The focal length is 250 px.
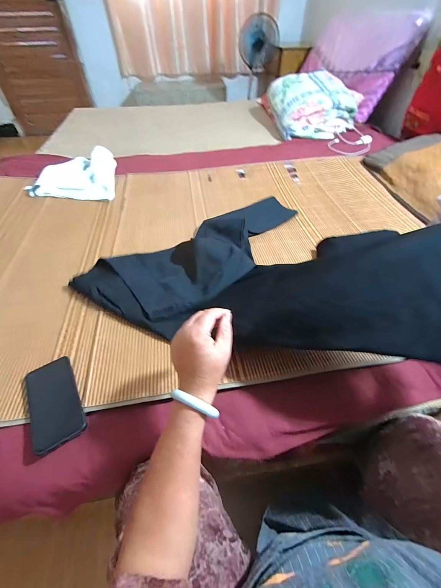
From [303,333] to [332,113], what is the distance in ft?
4.693

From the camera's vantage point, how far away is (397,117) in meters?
1.426

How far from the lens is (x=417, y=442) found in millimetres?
401

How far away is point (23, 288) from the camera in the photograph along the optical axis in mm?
638

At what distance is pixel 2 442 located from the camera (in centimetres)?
40.9

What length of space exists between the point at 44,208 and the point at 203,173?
0.623 metres

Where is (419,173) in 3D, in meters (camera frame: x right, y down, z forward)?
(0.747, -0.451, 0.941)

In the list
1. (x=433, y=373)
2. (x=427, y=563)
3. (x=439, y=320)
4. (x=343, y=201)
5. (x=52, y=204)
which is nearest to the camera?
(x=427, y=563)

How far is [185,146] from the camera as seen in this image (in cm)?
134.2

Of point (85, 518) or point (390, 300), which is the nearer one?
point (390, 300)

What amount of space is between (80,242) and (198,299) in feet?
1.436

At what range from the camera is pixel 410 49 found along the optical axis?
1.251 m

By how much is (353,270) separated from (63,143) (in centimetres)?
158.9

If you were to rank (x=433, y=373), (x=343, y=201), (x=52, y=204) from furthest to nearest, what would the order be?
(x=343, y=201), (x=52, y=204), (x=433, y=373)

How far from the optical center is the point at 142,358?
51.6 cm

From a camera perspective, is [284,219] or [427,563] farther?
[284,219]

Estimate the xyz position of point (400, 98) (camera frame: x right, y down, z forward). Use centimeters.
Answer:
(99.7, -108.1, 138.6)

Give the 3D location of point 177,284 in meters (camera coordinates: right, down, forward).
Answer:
(-0.108, -0.024, 0.633)

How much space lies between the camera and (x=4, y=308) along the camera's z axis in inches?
23.81

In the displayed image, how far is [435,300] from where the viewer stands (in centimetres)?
36.5

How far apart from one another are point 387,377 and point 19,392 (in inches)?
27.06

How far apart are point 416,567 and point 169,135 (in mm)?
1668
